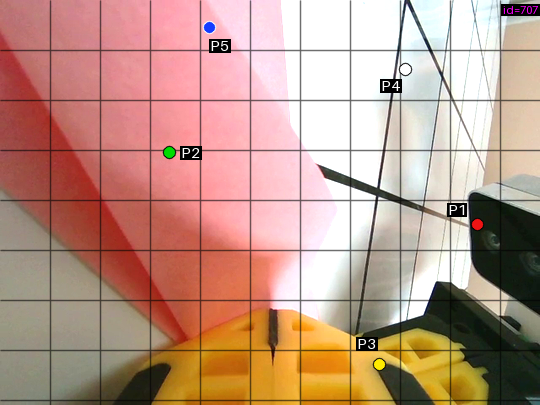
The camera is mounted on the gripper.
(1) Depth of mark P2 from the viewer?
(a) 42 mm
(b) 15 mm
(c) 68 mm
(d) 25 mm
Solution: c
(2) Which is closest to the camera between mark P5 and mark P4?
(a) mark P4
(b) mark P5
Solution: b
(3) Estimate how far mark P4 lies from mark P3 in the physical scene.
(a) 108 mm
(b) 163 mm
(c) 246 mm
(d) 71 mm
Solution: b
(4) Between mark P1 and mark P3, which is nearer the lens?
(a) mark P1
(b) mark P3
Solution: b
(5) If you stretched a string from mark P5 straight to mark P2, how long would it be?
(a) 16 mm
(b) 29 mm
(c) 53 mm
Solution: b
